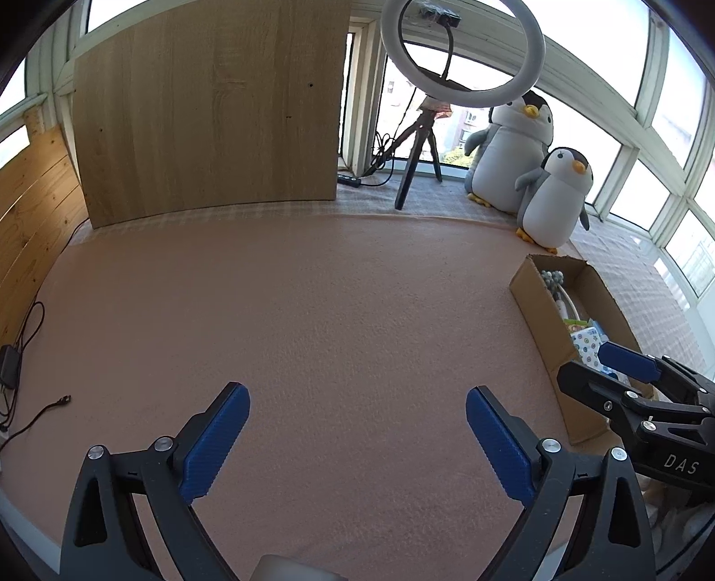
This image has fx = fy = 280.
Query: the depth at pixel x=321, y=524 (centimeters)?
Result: 16.6 centimeters.
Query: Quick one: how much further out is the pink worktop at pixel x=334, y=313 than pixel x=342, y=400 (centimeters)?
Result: 6.7 centimeters.
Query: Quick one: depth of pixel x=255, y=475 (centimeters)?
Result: 18.8 centimeters.
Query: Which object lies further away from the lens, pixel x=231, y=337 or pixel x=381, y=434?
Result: Pixel x=231, y=337.
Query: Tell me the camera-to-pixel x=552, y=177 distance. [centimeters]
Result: 38.1 centimeters.
